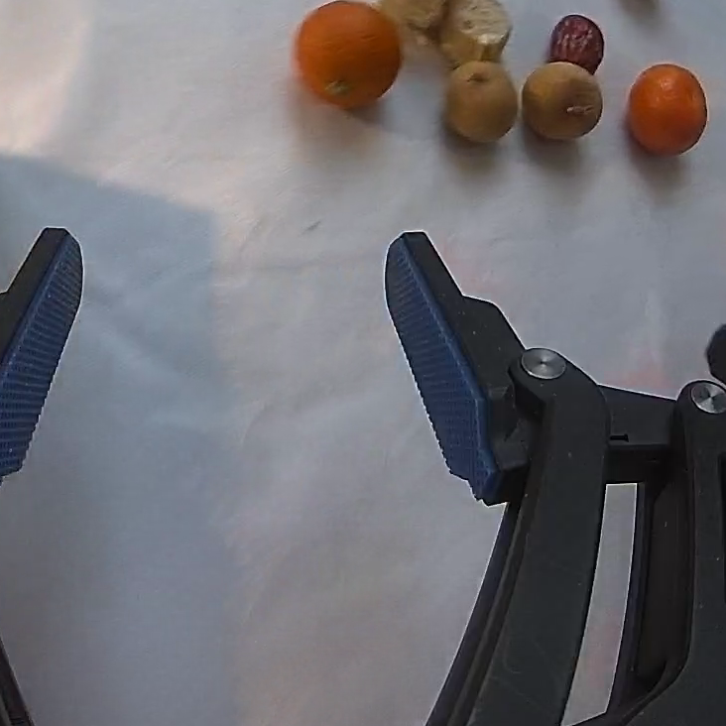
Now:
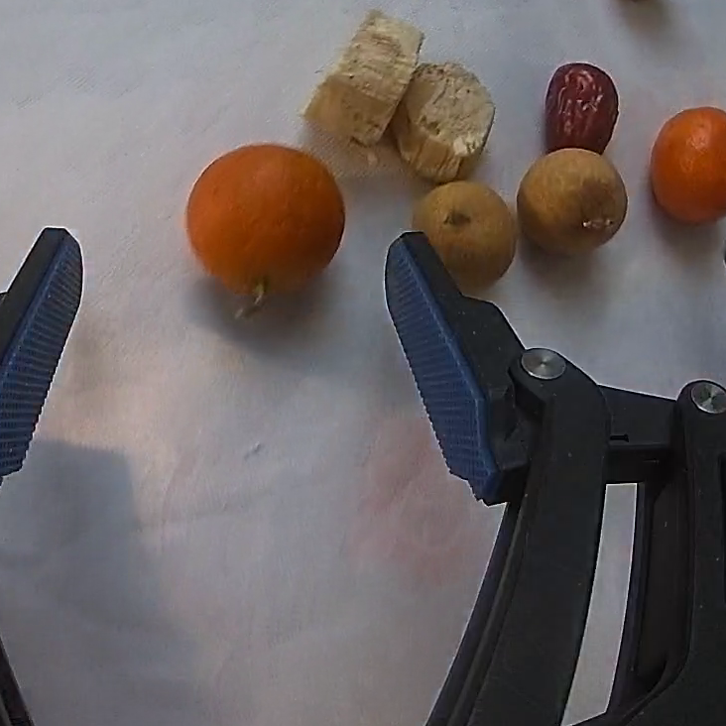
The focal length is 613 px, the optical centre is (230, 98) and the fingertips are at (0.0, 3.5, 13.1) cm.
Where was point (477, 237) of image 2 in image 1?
[490, 92]
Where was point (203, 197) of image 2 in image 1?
[312, 22]
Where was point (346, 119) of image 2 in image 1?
[408, 5]
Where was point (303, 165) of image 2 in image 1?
[378, 19]
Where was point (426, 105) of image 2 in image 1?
[464, 10]
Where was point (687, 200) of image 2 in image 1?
[652, 126]
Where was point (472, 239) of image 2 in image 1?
[486, 94]
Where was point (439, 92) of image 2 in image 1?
[474, 5]
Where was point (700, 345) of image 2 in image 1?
[660, 249]
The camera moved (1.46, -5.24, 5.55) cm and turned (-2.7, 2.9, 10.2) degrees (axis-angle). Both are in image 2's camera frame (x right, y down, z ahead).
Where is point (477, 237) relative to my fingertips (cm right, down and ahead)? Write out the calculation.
Match in image 1: (490, 92)
Lens distortion: significant, but it mostly cancels in the depth
Without the rotation = (490, 92) rotated by (2.7, -2.9, -10.2) degrees = (447, 21)
Disparity in y = 21 - 237 = -216 px
Pixels from centre = 21 - 98 = -77 px
Depth = (focal length · move down - pixels from centre · move ahead) / disparity = (613 · (-5.24) - (-77) · 5.55) / (-216) = (-3212.12 - (-427.35)) / (-216) = -2784.77 / (-216) = 12.9 cm
Right of the camera ≈ 5.6 cm
Down from the camera ≈ 3.2 cm
From the fingertips = (right, down, depth) - fingertips = (5.6, 3.2, 12.9) - (0.0, 3.5, 13.1) = (5.6, -0.3, -0.2) cm
Between the fingers? no
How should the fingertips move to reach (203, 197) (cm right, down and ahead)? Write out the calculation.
Match in image 1: (312, 22)
Lens distortion: small
Without the rotation = (312, 22) rotated by (2.7, -2.9, -10.2) degrees = (264, -18)
Disparity in y = -18 - 197 = -215 px
Pixels from centre = -18 - 98 = -116 px
Depth = (focal length · move down - pixels from centre · move ahead) / disparity = (613 · (-5.24) - (-116) · 5.55) / (-215) = (-3212.12 - (-643.8)) / (-215) = -2568.32 / (-215) = 11.9 cm
Right of the camera = (x - centre x) · depth / focal length = (203 - 230) · 11.9 / 613 = -0.5 cm
Down from the camera = (y - centre y) · depth / focal length = (197 - 98) · 11.9 / 613 = 1.9 cm
From the fingertips = (right, down, depth) - fingertips = (-0.5, 1.9, 11.9) - (0.0, 3.5, 13.1) = (-0.5, -1.6, -1.2) cm
Between the fingers? maybe
